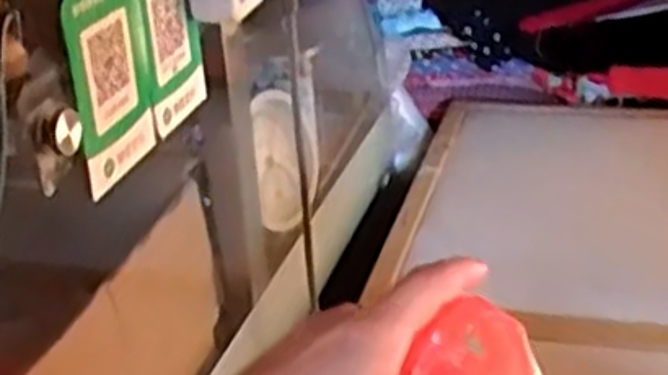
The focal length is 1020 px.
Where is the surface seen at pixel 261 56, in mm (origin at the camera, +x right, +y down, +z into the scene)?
(-72, -131, 1015)

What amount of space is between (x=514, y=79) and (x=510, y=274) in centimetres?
48.1

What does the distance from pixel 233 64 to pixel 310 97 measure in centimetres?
27.6

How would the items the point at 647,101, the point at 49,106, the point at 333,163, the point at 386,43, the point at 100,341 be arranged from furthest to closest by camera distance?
the point at 647,101 → the point at 386,43 → the point at 333,163 → the point at 100,341 → the point at 49,106

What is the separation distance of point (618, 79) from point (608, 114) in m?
0.11

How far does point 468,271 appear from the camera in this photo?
0.42 metres

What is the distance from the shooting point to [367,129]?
1.20 m

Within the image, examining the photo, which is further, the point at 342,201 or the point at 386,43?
the point at 386,43

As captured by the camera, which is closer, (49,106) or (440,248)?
(49,106)

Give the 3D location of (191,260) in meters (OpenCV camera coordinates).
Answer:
(-0.098, 0.050, 0.705)

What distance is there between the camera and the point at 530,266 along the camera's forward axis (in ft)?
3.65

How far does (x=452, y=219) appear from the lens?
115.4 cm

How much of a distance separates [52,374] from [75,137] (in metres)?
0.13

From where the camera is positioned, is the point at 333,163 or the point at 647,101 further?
the point at 647,101

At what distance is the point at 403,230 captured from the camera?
3.704ft

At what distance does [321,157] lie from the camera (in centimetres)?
109.7

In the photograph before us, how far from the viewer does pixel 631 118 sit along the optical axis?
137.3cm

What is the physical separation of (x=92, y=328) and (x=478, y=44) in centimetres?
93.9

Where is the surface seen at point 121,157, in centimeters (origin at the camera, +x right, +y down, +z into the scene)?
(-12.5, -1.8, 60.1)

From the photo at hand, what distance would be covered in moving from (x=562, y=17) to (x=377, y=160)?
1.176 feet

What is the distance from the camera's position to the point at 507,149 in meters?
1.28

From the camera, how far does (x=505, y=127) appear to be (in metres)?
1.34

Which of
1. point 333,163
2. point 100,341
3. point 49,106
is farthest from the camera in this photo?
point 333,163
